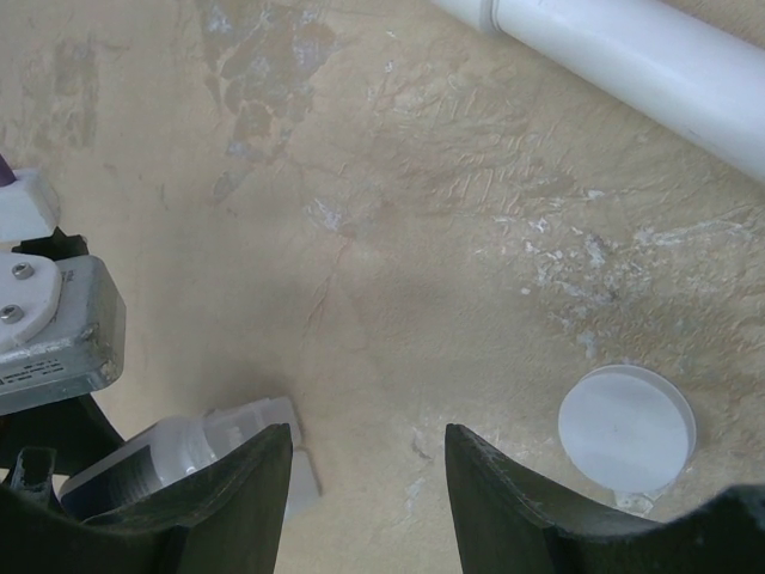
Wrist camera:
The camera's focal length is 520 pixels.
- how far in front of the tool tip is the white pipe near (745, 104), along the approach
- Approximately 37 mm
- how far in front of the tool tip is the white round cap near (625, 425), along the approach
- Approximately 7 mm
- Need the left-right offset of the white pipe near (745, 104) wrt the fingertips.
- 93 mm to the right
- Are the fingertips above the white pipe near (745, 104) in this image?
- No
